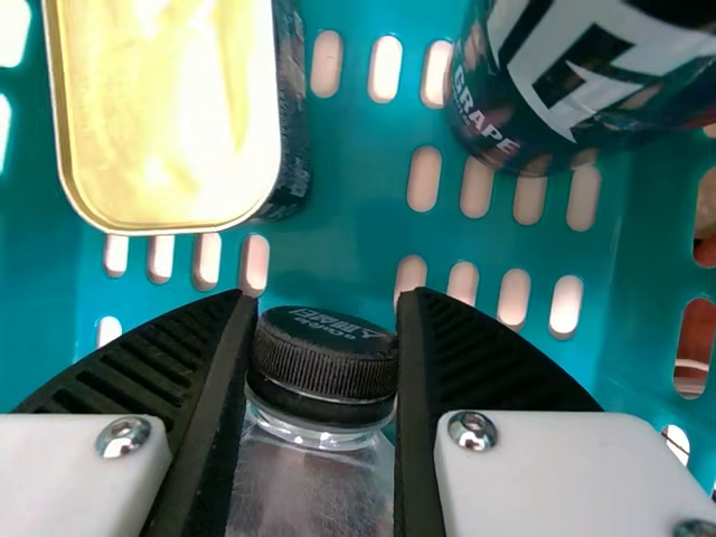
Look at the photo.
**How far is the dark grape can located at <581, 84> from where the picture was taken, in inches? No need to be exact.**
3

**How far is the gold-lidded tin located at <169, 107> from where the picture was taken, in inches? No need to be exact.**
4

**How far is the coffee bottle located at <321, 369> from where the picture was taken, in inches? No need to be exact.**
4

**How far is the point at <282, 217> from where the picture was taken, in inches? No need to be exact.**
6

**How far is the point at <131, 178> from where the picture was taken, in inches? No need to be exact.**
4

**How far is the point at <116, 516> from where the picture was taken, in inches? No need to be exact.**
2

